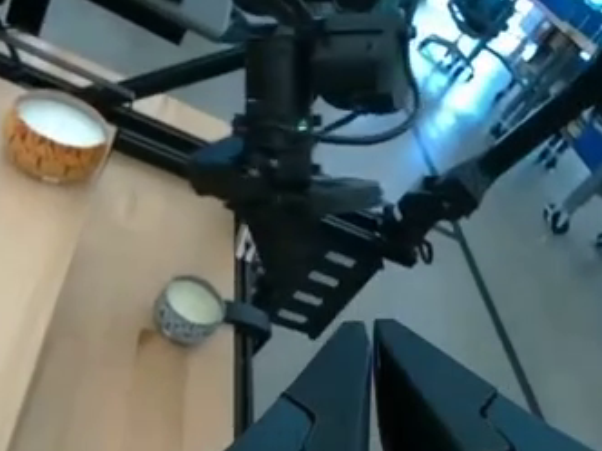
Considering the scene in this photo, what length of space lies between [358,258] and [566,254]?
3344 millimetres

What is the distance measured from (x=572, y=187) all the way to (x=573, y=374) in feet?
7.14

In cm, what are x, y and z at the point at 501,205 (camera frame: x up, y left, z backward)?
(12.9, -130.8, -381.3)

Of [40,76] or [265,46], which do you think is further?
[40,76]

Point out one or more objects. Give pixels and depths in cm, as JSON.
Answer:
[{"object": "gold cup", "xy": [57, 136], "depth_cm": 36.4}]

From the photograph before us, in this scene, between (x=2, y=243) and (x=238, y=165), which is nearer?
(x=2, y=243)

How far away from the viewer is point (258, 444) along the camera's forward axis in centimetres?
6.2

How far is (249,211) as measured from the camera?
1.551 ft

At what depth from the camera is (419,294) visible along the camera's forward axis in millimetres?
2502

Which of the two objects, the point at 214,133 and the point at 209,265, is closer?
the point at 209,265

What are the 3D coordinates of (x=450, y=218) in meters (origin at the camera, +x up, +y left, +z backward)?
(0.010, -0.209, -0.818)

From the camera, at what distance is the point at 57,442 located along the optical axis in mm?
410

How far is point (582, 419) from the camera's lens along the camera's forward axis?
2423 millimetres

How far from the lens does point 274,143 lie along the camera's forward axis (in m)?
0.45

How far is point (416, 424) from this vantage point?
0.08 meters

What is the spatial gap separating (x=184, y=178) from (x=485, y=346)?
2041 millimetres

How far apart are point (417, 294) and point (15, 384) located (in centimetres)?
232.1

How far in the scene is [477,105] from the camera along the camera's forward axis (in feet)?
16.29
